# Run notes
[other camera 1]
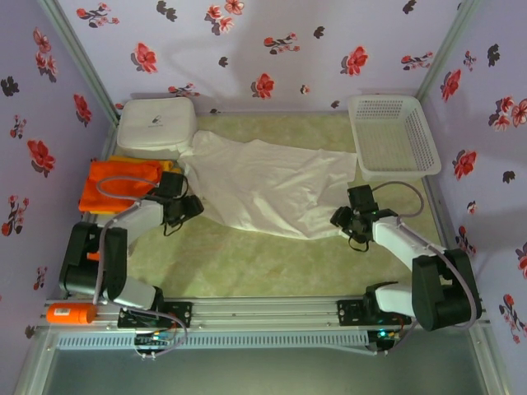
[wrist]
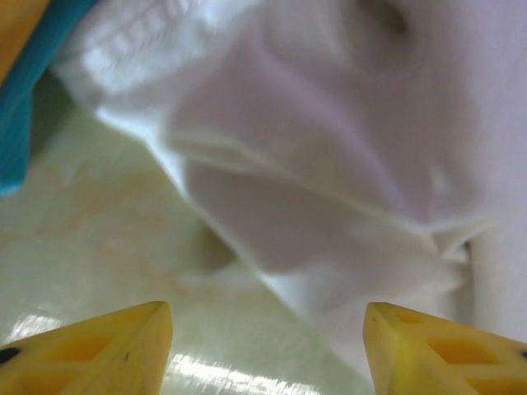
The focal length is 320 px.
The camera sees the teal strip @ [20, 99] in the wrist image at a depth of 0.06 metres.
